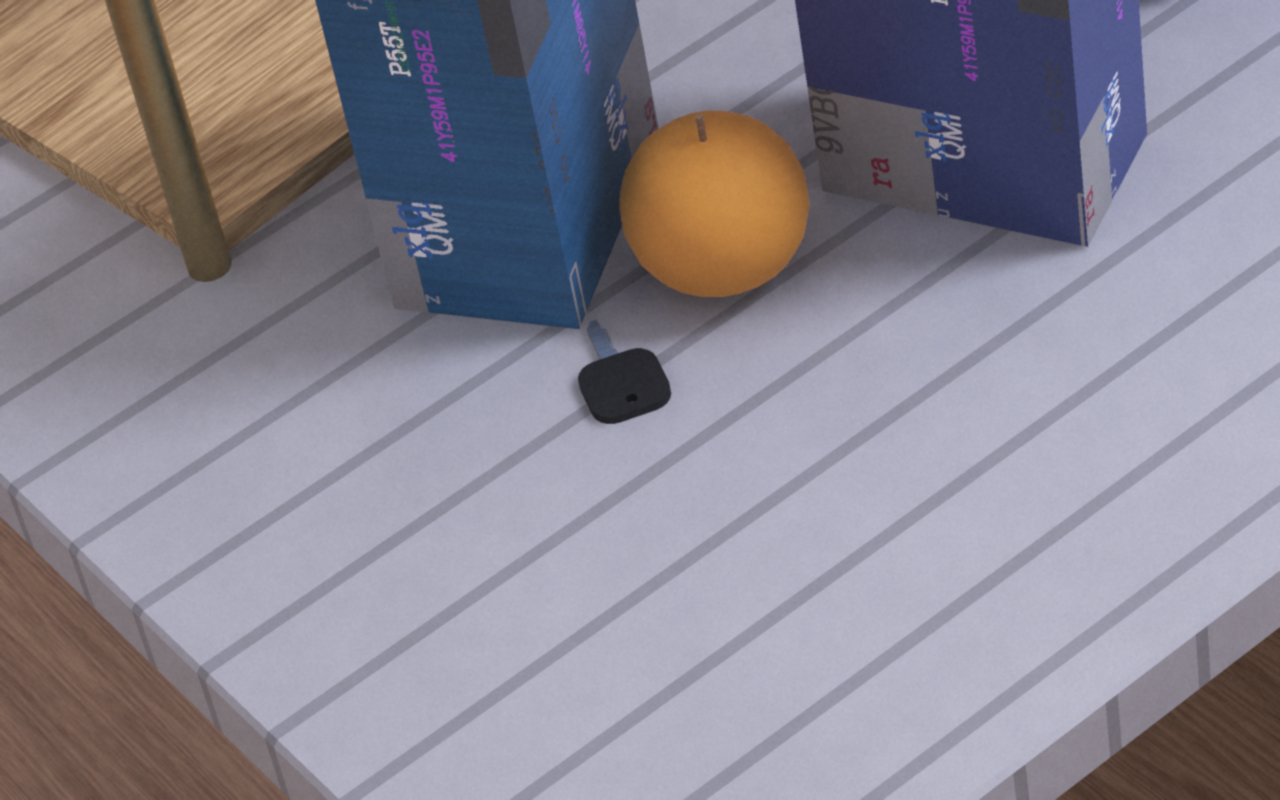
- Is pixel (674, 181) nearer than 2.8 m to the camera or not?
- Yep.
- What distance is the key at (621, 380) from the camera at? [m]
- Around 1.31 m.
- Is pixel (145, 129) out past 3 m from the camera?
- Nope.
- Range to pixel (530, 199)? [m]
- Around 1.29 m.
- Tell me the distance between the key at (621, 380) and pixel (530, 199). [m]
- Around 0.07 m.
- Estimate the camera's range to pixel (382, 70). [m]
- Around 1.27 m.
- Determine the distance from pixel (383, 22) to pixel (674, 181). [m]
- Around 0.11 m.
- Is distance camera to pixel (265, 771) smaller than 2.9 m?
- Yep.
